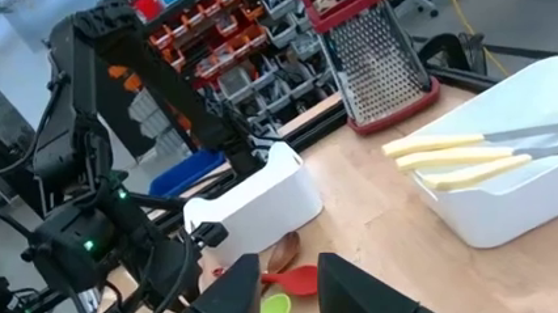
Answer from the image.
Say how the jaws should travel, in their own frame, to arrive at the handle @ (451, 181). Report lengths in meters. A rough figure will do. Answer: right: 0.17, down: 0.06, forward: 0.25
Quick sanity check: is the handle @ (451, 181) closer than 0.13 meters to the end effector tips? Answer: No.
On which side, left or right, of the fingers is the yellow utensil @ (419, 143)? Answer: right
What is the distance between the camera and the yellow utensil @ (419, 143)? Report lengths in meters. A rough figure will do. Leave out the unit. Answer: 0.45
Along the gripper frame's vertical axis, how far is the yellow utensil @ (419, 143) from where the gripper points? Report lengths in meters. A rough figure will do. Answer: down: 0.05
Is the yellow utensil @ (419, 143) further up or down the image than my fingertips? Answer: Up.
